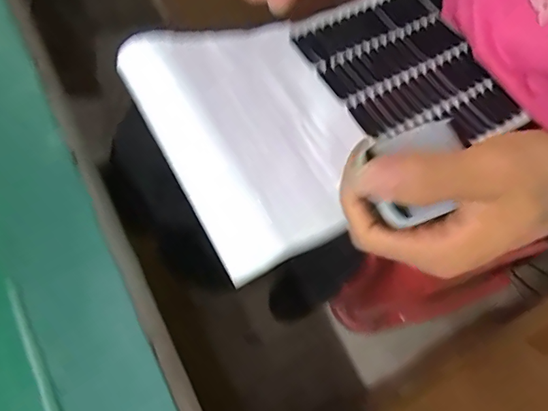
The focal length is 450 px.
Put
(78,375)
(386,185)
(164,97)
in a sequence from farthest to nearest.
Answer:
(78,375), (164,97), (386,185)

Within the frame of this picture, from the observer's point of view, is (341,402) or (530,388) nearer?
(530,388)

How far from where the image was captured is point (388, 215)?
20.2cm

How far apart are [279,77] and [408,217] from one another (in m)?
0.18

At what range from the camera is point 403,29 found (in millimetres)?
376

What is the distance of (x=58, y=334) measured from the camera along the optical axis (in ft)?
1.38

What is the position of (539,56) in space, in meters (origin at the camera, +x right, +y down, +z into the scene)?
(0.192, -0.108, 0.320)

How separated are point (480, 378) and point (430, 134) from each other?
1.630ft

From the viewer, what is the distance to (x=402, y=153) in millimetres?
200

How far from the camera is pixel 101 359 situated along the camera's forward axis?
440mm

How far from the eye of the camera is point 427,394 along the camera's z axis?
24.85 inches

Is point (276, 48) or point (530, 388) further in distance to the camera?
point (530, 388)

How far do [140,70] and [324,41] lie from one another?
15.5cm

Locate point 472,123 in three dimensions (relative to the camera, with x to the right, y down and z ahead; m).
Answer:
(0.153, -0.063, 0.342)

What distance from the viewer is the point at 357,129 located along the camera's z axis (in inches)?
12.86

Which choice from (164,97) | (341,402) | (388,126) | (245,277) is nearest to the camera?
(245,277)

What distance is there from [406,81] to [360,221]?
0.601ft

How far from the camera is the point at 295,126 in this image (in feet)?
1.03

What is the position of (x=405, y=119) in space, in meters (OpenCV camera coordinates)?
(0.101, -0.065, 0.338)

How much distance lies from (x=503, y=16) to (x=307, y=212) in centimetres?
21.6

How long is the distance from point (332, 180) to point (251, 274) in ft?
0.28

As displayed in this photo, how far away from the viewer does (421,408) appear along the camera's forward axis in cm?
61.5
